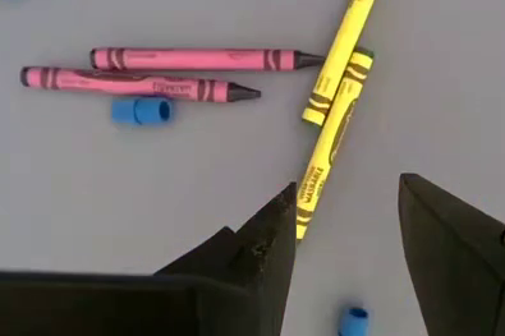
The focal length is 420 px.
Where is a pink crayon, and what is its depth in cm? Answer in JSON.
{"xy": [192, 90], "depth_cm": 16.1}
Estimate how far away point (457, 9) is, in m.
0.170
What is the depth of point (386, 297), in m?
0.169
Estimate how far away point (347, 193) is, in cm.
16.8
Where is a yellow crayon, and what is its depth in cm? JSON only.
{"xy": [354, 19], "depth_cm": 16.1}
